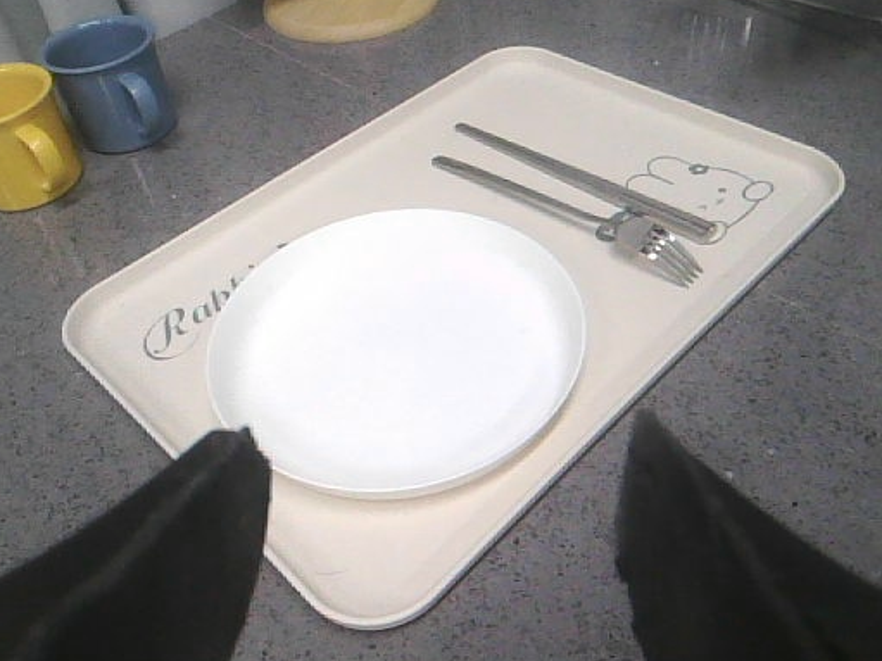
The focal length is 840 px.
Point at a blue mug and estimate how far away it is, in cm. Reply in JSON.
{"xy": [102, 61], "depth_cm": 57.9}
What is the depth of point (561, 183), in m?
0.515
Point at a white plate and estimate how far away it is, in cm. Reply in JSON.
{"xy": [401, 346], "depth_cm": 42.7}
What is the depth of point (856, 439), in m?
0.372
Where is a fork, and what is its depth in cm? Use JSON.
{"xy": [646, 242], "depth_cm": 45.3}
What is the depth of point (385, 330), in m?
0.435
